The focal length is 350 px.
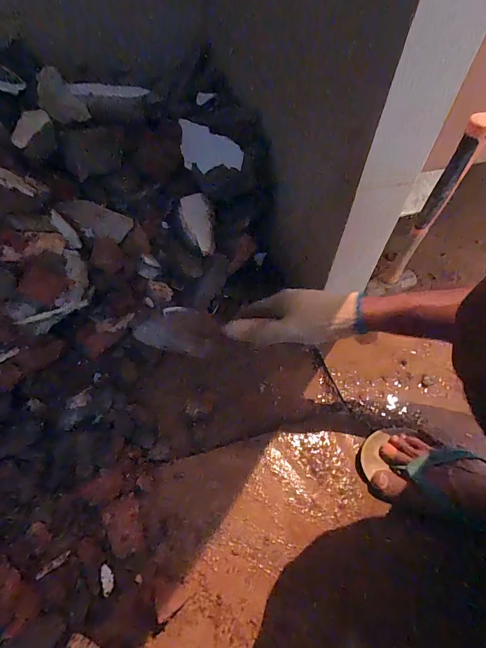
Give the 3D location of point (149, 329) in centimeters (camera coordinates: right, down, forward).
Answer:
(-16.1, 0.9, 60.2)

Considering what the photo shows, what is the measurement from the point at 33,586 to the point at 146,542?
0.424 feet

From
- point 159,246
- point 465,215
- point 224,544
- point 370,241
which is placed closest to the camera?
point 224,544

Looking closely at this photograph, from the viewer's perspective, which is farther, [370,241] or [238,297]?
[238,297]

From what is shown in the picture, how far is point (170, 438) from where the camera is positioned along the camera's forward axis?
53.3cm

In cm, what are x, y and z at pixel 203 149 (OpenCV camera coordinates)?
(-6.5, -28.5, 57.6)

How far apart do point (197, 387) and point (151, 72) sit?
0.58m

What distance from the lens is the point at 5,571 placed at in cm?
40.8

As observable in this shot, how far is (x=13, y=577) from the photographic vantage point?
408mm

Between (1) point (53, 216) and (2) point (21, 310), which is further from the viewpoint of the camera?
(1) point (53, 216)

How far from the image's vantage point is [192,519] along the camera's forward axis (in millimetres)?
476

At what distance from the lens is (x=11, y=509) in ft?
1.46

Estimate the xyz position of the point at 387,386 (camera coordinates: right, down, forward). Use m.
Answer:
(0.248, 0.107, 0.604)

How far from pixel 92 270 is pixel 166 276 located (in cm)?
12.3

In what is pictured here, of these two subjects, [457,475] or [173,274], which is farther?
[173,274]

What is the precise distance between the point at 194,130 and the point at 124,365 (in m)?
0.40

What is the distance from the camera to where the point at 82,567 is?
428 millimetres

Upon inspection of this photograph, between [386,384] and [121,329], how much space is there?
45.8cm

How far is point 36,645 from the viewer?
1.271ft

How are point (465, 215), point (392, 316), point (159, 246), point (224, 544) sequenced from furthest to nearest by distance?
point (465, 215)
point (159, 246)
point (224, 544)
point (392, 316)

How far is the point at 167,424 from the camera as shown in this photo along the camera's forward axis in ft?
1.79

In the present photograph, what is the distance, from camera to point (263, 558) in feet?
1.50

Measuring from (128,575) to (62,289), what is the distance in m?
0.39
